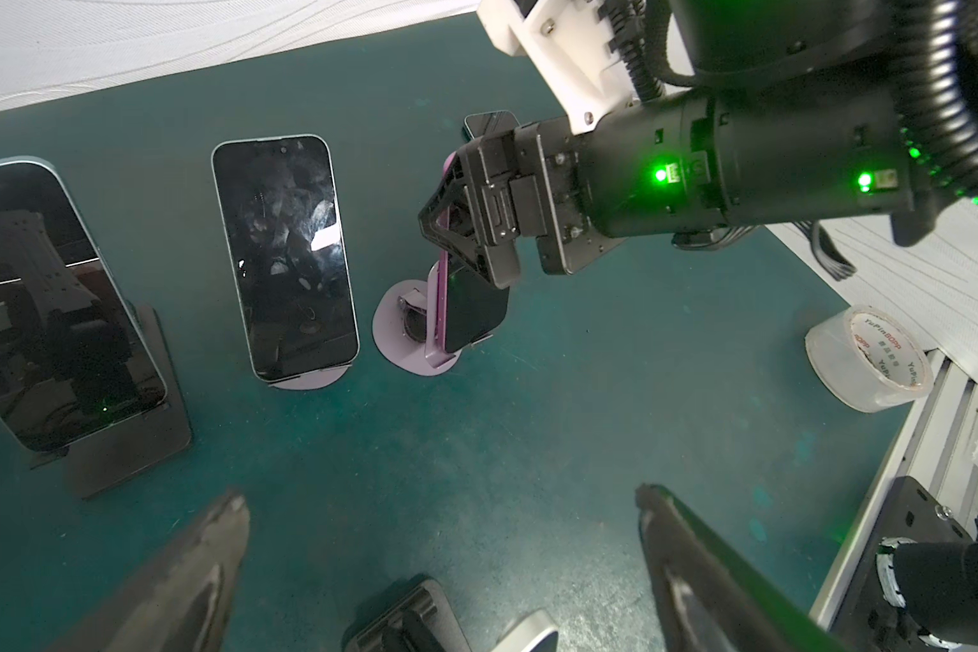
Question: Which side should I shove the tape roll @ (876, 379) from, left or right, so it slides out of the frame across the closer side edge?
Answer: left

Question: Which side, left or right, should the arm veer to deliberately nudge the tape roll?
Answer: right

